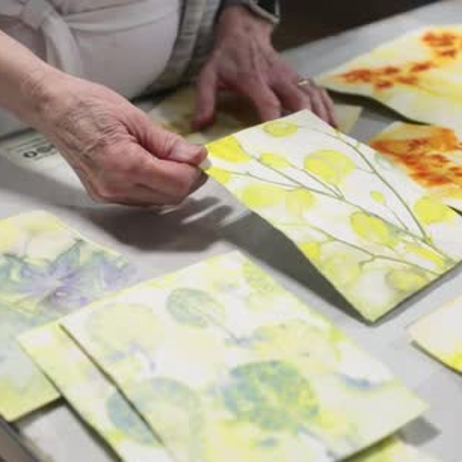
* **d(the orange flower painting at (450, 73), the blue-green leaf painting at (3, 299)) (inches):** 16.7
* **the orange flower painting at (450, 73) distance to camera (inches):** 35.0
